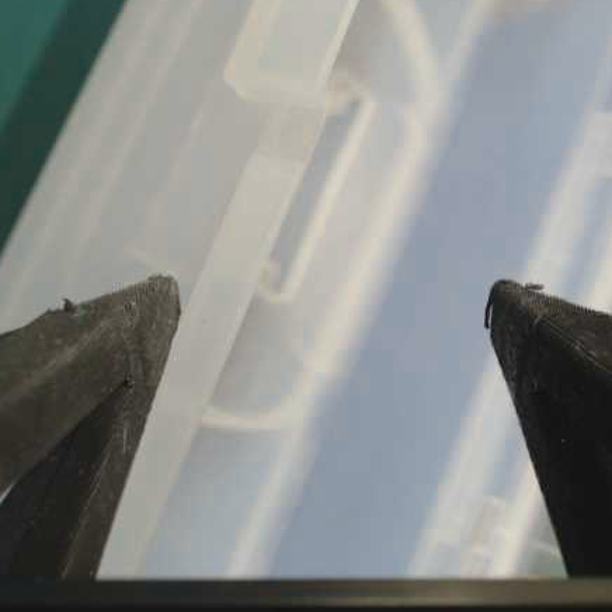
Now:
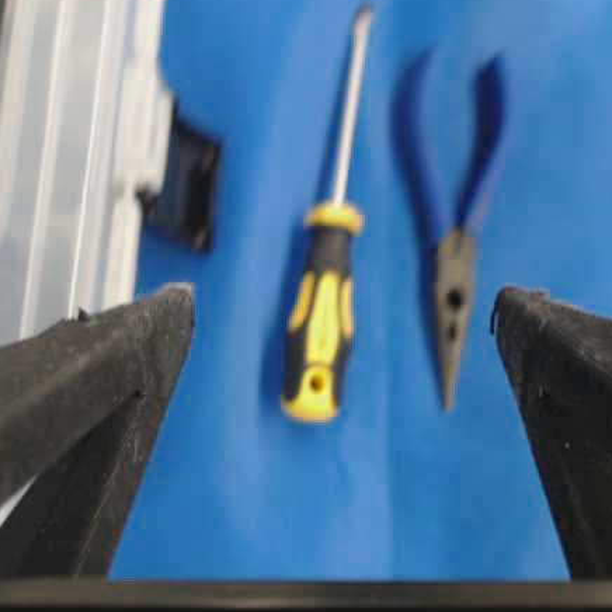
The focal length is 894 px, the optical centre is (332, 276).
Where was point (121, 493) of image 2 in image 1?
on the gripper
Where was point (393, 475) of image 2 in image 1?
out of view
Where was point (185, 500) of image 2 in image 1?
out of view
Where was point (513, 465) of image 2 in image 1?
out of view
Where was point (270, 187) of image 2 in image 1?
out of view
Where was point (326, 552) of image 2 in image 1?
out of view
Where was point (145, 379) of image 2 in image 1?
on the gripper
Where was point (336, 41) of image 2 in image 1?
out of view
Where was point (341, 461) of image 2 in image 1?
out of view
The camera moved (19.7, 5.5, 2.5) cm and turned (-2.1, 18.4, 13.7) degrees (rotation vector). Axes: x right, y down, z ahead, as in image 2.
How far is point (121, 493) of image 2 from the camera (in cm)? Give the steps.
Same point in image 1: it moves with the camera, so can't triangulate
Depth ≈ 13.4 cm
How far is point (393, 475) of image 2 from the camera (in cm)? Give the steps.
Same point in image 1: out of view, so can't triangulate
Depth ≈ 37.4 cm
